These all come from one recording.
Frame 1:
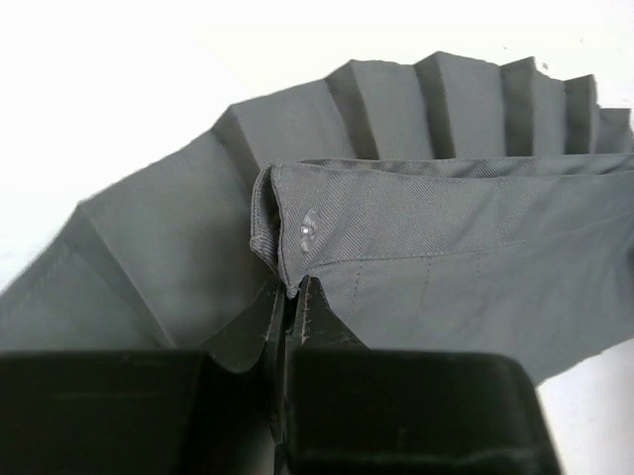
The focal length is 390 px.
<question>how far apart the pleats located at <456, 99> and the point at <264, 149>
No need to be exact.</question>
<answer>142 millimetres</answer>
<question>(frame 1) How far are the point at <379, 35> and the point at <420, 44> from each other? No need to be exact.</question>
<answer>38 millimetres</answer>
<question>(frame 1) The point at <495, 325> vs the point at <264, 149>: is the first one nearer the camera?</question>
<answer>no</answer>
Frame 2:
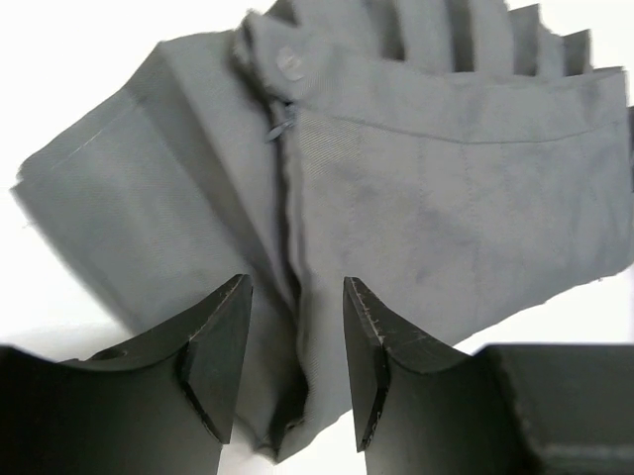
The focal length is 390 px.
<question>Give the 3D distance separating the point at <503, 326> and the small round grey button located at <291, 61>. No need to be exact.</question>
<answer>257 millimetres</answer>
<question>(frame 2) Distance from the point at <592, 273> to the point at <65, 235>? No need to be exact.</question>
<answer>362 millimetres</answer>
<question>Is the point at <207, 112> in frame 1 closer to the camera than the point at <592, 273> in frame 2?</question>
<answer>yes</answer>
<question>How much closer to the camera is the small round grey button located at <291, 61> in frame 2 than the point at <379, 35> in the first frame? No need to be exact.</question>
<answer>92 millimetres</answer>
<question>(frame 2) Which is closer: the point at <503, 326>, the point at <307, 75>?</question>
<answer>the point at <307, 75></answer>
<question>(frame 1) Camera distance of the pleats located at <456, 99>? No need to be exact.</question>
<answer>255 millimetres</answer>
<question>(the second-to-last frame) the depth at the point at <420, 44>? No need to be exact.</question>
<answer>279 millimetres</answer>
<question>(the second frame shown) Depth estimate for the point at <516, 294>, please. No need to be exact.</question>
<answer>254 millimetres</answer>
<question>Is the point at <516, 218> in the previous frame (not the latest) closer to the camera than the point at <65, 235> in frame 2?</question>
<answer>no</answer>
